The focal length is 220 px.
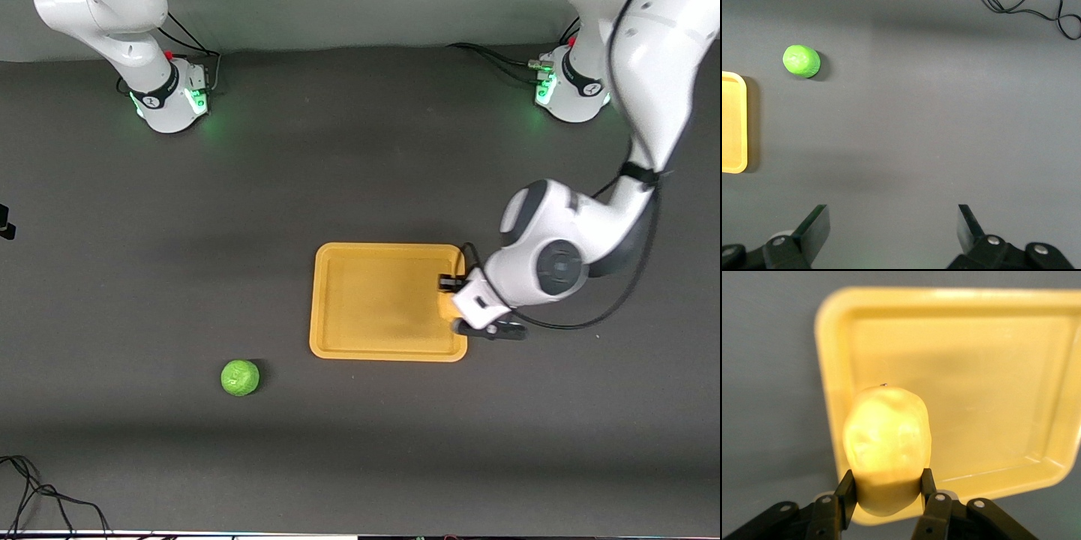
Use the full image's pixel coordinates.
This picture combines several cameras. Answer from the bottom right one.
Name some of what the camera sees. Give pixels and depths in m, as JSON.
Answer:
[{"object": "tray", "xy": [829, 355], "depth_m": 0.197}, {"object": "yellow-orange potato", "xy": [887, 442], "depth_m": 0.125}]

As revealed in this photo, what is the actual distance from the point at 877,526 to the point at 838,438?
0.561ft

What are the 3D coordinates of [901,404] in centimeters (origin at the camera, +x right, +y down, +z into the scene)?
(-0.1, -0.2, 13.4)

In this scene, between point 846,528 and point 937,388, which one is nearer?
point 846,528

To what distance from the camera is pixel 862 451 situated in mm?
126

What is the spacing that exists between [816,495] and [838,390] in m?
0.151

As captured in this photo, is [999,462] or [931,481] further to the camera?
[999,462]

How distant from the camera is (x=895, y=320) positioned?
8.77 inches

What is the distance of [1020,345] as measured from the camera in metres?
0.266

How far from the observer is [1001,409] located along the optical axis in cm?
29.2

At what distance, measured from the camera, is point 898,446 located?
0.127m

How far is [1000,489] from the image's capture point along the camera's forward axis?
0.987 ft

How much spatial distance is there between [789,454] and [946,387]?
20.0 cm

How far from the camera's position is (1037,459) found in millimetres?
340

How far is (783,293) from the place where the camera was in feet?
0.641

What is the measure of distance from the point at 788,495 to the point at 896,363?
0.681 feet

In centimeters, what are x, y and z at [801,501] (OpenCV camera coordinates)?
(-13.0, 12.0, 27.3)

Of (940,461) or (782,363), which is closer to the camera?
(782,363)
